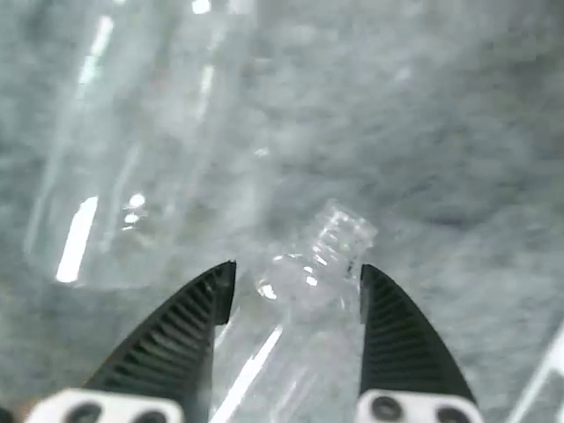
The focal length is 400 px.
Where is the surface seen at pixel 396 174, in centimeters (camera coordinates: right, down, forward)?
(3.7, -1.3, 13.8)

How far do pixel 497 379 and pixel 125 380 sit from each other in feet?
0.443

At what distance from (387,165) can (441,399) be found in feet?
0.262

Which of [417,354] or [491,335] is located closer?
[417,354]

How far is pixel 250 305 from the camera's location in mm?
160

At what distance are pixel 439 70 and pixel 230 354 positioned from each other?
0.438 ft

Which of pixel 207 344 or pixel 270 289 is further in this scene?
pixel 270 289

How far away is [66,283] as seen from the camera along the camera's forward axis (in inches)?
6.68

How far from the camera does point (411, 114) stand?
13.2 centimetres

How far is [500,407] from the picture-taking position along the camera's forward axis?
153mm

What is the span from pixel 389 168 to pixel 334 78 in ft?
0.117

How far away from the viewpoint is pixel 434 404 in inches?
3.00

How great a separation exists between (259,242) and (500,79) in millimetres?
98

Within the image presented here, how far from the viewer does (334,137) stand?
13.8 centimetres

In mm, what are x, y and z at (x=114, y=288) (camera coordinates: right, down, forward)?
(-74, 32, 167)

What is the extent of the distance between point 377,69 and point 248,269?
0.087 m

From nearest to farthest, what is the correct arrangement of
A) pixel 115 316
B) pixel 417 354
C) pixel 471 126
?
pixel 417 354 < pixel 471 126 < pixel 115 316

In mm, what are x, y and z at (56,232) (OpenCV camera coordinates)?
(-96, 8, 165)

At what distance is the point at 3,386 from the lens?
0.189 m

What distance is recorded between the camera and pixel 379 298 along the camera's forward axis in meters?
0.116

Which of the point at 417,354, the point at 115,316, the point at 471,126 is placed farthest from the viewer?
the point at 115,316

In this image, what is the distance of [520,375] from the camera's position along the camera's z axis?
14.9 cm
